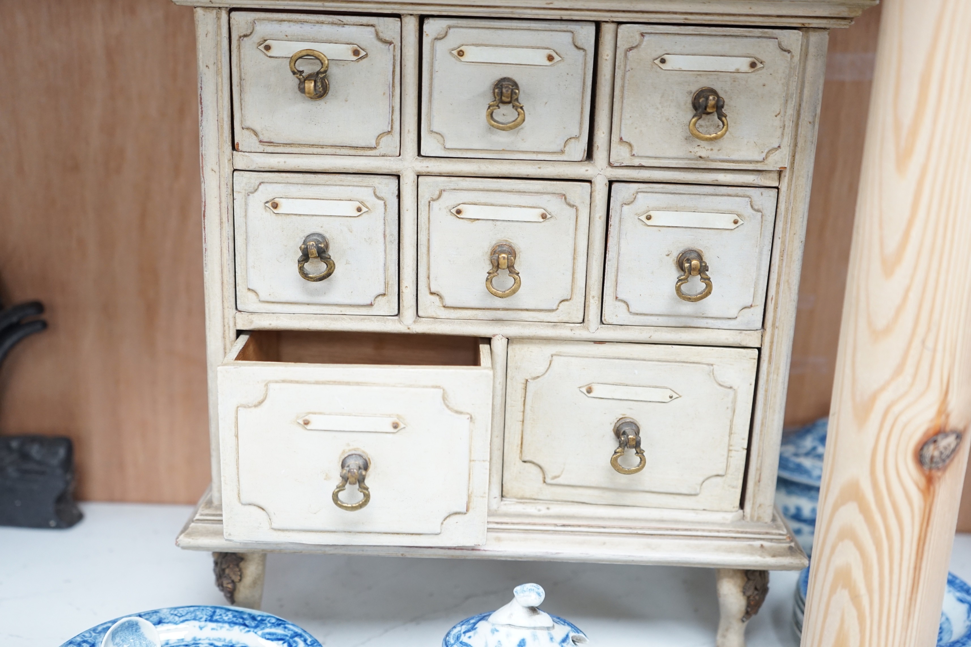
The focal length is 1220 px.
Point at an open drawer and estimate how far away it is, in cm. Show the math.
Pixel: (354, 437)
Edge pixels: (221, 436), (488, 441)
Apparent span = √((488 − 221)² + (441 − 436)²) = 267 px
Physical span ≈ 12.9 cm
Distance from the camera = focal length × physical span / apparent span = 1220 × 12.9 / 267 = 58.9 cm
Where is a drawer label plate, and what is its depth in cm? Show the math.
Pixel: (505, 54)
Edge pixels: (452, 52), (562, 57)
Apparent span = √((562 − 452)² + (57 − 52)²) = 110 px
Physical span ≈ 5.3 cm
Distance from the camera = focal length × physical span / apparent span = 1220 × 5.3 / 110 = 58.8 cm
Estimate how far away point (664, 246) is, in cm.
60.8
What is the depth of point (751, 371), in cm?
62.2
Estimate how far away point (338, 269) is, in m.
0.614
